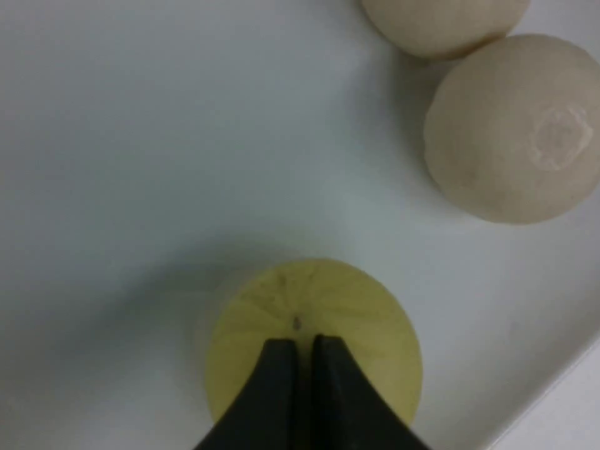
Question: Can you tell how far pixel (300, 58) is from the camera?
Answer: 16.7cm

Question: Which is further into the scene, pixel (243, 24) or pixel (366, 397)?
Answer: Pixel (243, 24)

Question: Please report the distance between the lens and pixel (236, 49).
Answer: 16.2cm

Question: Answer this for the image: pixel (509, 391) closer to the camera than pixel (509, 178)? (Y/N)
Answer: N

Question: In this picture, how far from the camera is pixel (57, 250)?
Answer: 14.1cm

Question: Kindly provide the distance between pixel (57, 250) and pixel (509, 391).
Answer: 13.7cm

